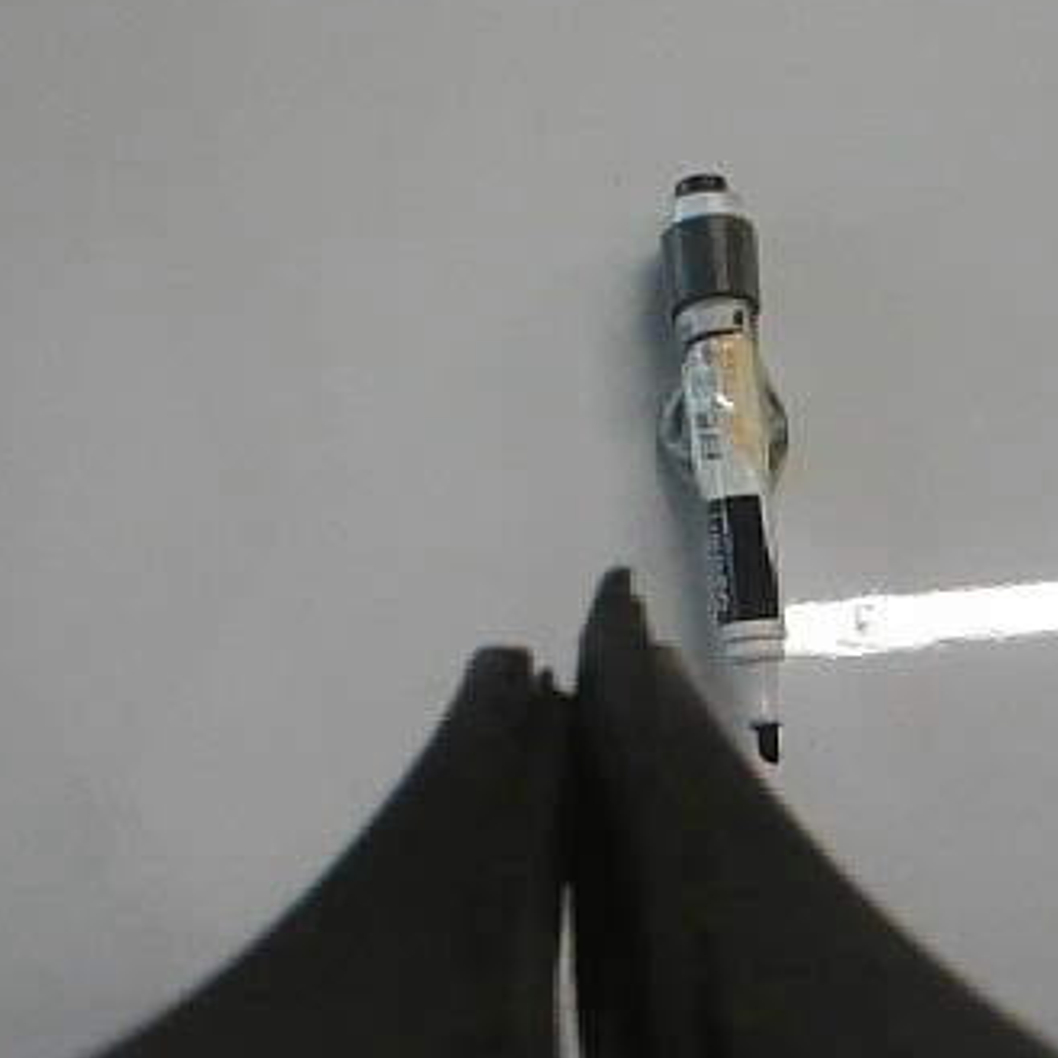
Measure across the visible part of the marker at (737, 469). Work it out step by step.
True span ≈ 2.4 cm
Opposite edges: (676, 468), (779, 470)
Span in pixels = √((779 − 676)² + (470 − 468)²) = 103 px
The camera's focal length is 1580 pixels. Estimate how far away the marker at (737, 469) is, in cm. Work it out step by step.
Depth = focal length × true span / span in pixels = 1580 × 2.4 / 103 = 36.8 cm
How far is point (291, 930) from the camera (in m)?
0.08
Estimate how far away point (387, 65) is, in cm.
39.6
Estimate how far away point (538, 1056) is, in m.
0.07
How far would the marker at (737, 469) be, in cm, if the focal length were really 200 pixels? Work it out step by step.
Depth = focal length × true span / span in pixels = 200 × 2.4 / 103 = 4.7 cm
